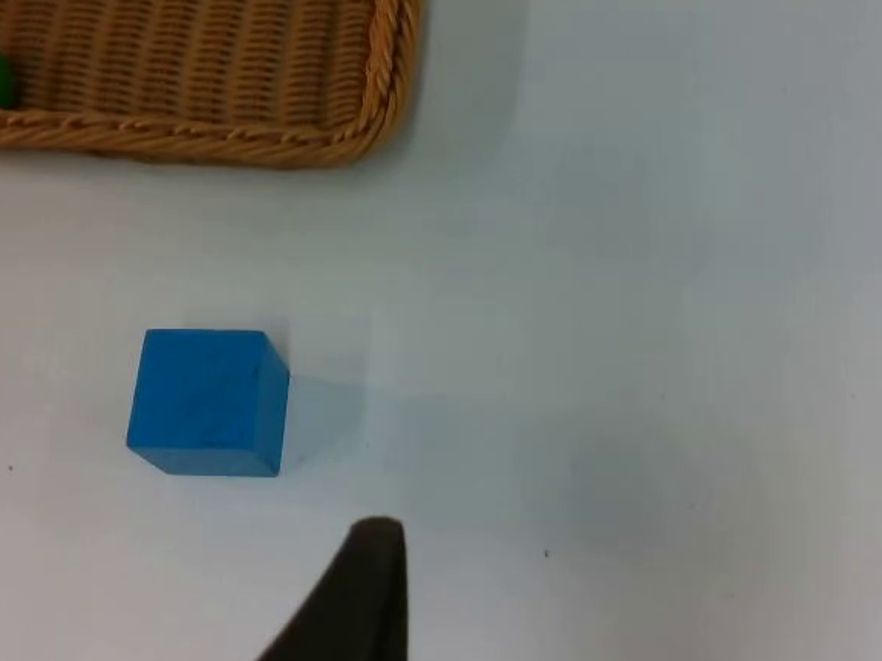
Quick check: width of the blue cube seen at [210, 392]?
I'd say 6.2 centimetres.
Tell me the distance from the viewpoint to the blue cube seen at [210, 392].
The depth is 36.7 centimetres.
